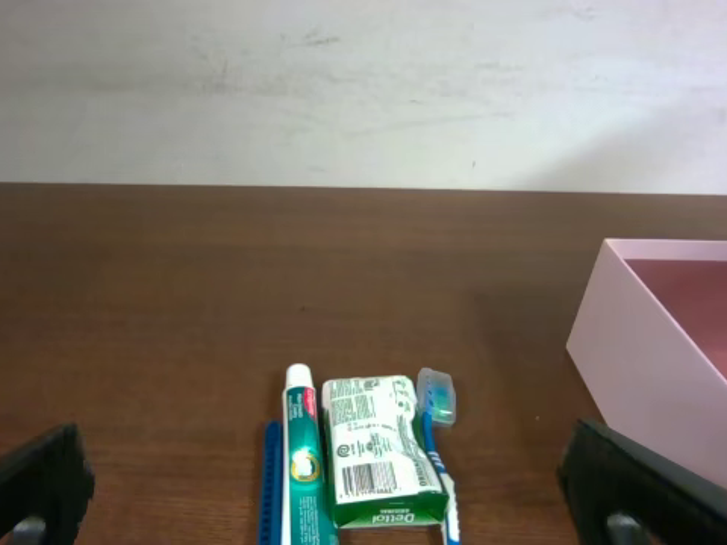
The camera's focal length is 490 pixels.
Assess if pixel column 350, row 509 is at a larger distance from the camera than pixel column 571, row 44.
Answer: no
need distance pixel column 721, row 412 to pixel column 571, row 44
In centimeters, please. Round it.
Answer: 44 cm
Pick the farther one: pixel column 489, row 518 or pixel column 652, row 218.
Answer: pixel column 652, row 218
What distance separates pixel column 82, row 265 from the camera (centimeters)? Round it.
Answer: 45 cm
Pixel column 403, row 79 is how far from the camera (centimeters)? Round it.
Answer: 56 cm
Check whether the distance from the camera to pixel column 721, row 412 exceeds 10 cm.
Answer: yes
